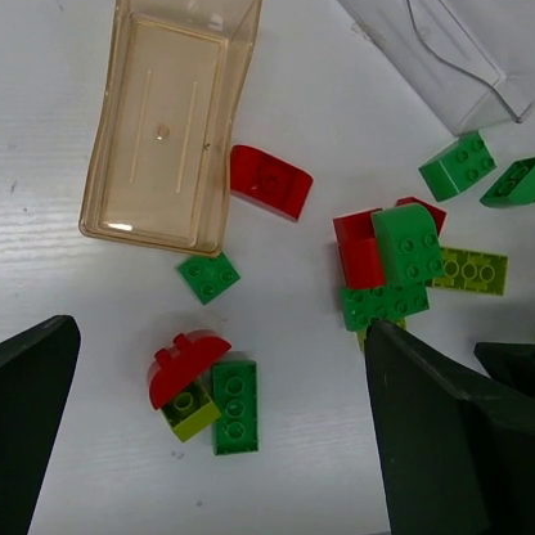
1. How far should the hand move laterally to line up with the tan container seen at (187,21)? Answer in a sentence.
Measured sideways from the fingers, the position of the tan container is 2.6 cm to the left.
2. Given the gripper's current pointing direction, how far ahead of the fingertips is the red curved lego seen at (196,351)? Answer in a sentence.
In the gripper's forward direction, the gap from the tips to the red curved lego seen at (196,351) measures 8.5 cm.
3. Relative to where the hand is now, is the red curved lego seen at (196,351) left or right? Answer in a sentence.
With respect to the fingers, the red curved lego seen at (196,351) is located on the left.
